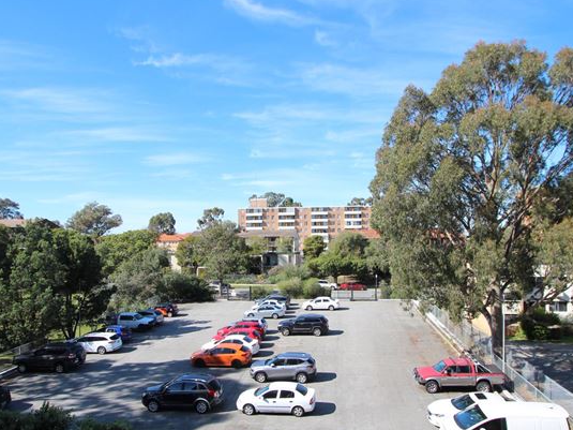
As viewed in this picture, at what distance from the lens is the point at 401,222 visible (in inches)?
1027

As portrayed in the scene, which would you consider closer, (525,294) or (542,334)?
(525,294)

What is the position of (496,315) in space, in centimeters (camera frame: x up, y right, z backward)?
(-521, 1079, -2771)

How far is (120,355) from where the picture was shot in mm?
30354

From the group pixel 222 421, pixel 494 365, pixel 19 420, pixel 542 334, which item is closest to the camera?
pixel 19 420

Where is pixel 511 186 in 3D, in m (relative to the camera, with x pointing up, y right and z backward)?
(1.32, 10.53, -25.64)

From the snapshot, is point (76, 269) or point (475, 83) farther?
point (76, 269)

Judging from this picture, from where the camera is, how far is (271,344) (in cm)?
3233

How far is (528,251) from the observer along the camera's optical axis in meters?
25.9

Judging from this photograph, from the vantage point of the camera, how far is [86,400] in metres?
22.0

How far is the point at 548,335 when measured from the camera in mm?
40755

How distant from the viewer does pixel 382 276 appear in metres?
77.5

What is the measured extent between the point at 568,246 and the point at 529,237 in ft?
8.10

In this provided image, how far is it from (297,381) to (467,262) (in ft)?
33.0

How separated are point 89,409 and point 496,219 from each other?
2051 cm

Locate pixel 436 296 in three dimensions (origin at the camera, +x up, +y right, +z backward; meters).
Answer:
(-4.03, 7.36, -26.45)

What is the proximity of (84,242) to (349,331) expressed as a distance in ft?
61.2

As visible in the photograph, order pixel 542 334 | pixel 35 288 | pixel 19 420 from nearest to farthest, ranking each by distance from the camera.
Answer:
pixel 19 420 → pixel 35 288 → pixel 542 334

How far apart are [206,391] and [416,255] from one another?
12.2 metres

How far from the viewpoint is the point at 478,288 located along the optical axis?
25.2 meters

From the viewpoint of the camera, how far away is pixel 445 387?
74.4ft

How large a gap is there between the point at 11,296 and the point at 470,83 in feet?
88.5

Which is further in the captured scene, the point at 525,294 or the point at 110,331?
the point at 110,331
